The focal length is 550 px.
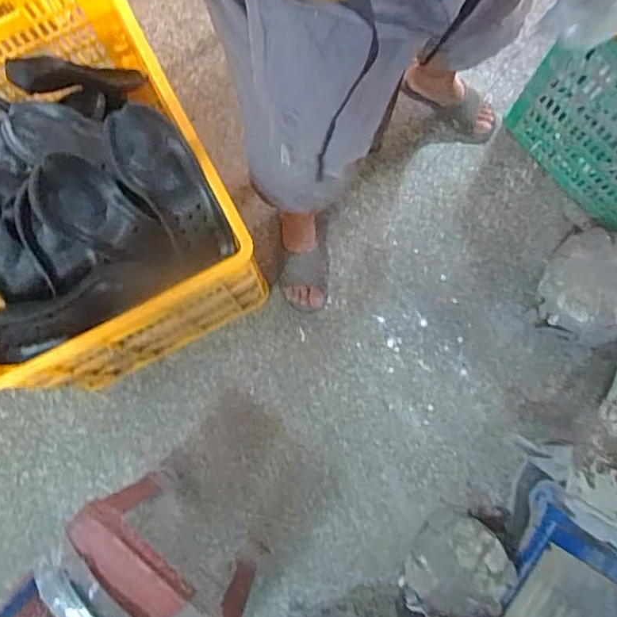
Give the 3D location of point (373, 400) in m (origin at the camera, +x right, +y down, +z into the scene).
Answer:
(0.145, 0.203, 1.249)

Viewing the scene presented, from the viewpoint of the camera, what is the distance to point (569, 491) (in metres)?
0.810

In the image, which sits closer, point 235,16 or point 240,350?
point 235,16

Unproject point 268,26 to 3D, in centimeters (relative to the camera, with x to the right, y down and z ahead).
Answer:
(-3.7, -25.9, 49.6)

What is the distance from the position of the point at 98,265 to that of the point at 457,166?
87.2 centimetres

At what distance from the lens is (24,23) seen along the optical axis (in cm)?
104.3

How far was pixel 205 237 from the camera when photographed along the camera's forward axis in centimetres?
92.0

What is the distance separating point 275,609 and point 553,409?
738mm

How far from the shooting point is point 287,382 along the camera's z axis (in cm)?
125.4

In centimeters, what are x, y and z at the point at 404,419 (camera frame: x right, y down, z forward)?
(21.1, 24.5, 124.2)

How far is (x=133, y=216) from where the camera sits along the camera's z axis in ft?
2.834

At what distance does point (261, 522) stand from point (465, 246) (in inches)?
30.42

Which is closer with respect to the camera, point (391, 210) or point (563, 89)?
point (563, 89)

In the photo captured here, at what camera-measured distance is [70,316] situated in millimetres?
847

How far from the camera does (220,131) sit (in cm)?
134.1

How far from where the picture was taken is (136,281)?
0.862m

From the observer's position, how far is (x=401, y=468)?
1235 millimetres

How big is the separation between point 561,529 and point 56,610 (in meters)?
0.951

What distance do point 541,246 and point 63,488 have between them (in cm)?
120.1

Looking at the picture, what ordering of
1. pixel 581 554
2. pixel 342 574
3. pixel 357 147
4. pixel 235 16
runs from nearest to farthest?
pixel 235 16 → pixel 357 147 → pixel 581 554 → pixel 342 574

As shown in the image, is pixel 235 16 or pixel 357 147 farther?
pixel 357 147

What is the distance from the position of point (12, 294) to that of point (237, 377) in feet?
1.672

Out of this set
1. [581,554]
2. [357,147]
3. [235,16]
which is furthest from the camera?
[581,554]
